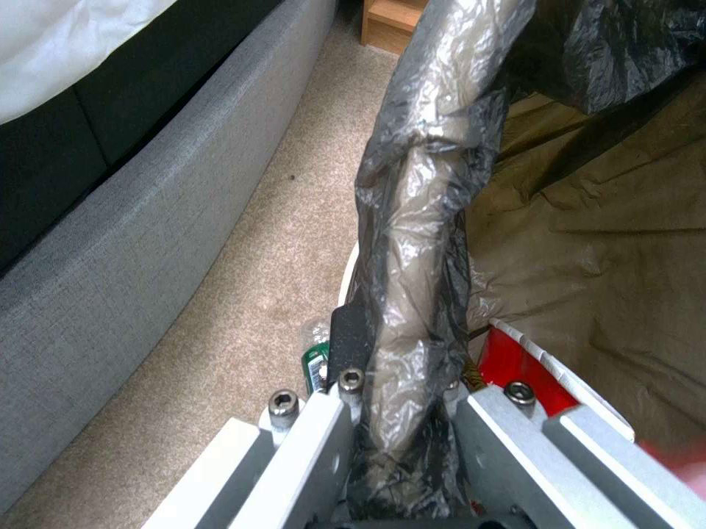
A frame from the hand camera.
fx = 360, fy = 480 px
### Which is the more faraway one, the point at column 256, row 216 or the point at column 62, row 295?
the point at column 256, row 216

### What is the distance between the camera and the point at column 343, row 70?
84.1 cm

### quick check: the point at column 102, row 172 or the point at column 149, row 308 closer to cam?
the point at column 102, row 172

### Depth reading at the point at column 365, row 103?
79.2 cm

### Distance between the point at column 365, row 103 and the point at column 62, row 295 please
62.6 cm

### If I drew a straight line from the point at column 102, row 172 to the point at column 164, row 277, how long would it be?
11.4 cm

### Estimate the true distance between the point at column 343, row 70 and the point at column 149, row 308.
60.6 cm

